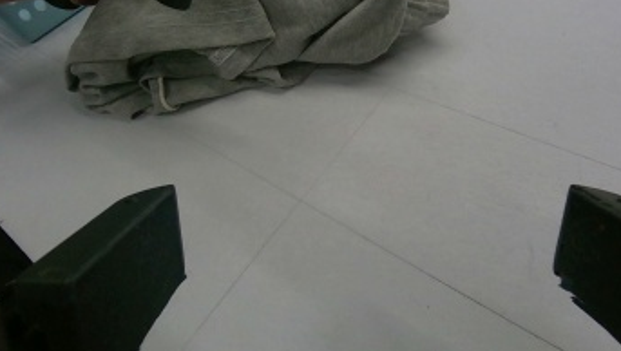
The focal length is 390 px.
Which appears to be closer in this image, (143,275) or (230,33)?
(143,275)

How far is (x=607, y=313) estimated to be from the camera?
0.07 metres

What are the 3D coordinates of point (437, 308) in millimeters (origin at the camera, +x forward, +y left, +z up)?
(163, -54, -56)

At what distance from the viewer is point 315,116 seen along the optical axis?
23.8 cm

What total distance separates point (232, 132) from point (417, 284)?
0.14 m

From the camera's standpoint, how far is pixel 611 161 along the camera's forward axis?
18.1 cm

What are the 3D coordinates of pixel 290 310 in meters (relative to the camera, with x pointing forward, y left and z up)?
(0.177, 0.009, -0.061)

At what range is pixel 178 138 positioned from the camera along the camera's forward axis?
0.834 feet

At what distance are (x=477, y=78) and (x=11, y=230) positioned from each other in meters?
0.29

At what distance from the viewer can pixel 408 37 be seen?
259 millimetres

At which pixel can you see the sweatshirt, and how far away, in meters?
(247,20), 0.229 meters

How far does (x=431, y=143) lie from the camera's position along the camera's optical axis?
209 millimetres

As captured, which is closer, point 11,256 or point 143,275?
point 143,275

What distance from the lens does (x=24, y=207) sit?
25.1cm

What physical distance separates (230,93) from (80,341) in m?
0.22

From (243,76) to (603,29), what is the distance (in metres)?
0.23

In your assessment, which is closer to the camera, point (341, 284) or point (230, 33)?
point (341, 284)

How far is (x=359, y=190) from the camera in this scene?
203mm
